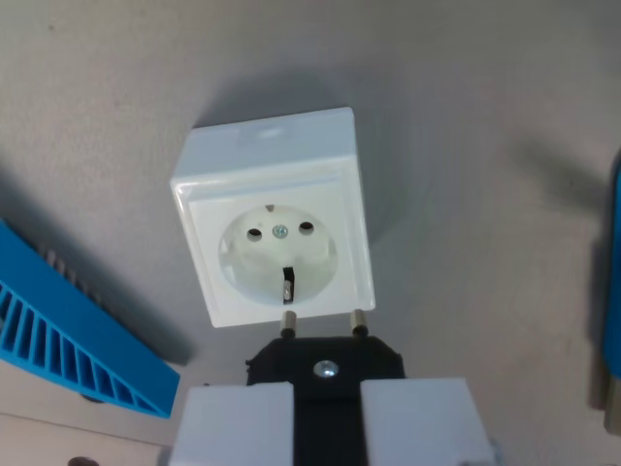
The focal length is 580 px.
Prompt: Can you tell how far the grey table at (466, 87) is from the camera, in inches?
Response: About 8.6 inches from the camera.

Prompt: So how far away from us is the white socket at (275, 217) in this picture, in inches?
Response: It's roughly 8.3 inches from the lens.

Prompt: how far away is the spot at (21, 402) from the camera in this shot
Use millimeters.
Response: Depth: 307 millimeters.

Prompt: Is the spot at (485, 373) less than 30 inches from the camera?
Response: yes

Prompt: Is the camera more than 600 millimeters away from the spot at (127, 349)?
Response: no

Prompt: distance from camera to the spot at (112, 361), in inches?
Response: About 9.9 inches from the camera.

